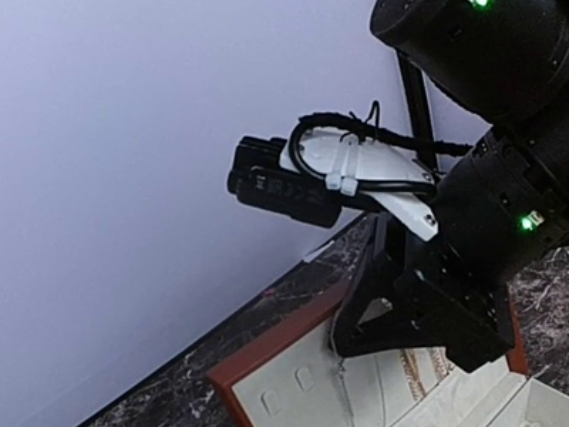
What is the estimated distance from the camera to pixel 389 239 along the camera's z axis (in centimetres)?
22.9

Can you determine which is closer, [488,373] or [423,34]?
[423,34]

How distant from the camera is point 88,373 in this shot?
556 mm

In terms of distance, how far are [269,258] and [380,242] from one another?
19.94 inches

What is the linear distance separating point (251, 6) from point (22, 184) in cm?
38.8

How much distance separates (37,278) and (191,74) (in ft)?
1.027

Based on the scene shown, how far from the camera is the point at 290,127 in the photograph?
719 millimetres

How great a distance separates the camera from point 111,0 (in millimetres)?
509

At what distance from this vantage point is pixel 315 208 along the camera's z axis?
0.219m

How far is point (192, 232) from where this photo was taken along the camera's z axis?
63.3 centimetres

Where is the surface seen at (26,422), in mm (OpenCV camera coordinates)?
(-312, 257, 503)

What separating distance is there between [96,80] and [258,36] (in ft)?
0.814

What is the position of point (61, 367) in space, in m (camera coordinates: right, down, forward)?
(-0.268, 0.189, 0.531)

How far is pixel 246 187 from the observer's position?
220 millimetres

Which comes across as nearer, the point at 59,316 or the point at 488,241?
the point at 488,241

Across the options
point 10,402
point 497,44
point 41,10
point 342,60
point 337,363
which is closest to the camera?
point 497,44

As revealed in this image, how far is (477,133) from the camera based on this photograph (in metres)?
0.873

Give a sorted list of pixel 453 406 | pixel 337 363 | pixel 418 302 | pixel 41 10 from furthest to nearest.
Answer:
pixel 41 10
pixel 453 406
pixel 337 363
pixel 418 302

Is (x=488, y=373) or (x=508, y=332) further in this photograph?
(x=488, y=373)

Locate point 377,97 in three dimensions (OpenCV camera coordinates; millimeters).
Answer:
(169, -206, 851)

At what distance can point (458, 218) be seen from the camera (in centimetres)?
20.0

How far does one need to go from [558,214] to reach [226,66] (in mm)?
524

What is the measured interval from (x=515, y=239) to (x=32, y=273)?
1.605ft
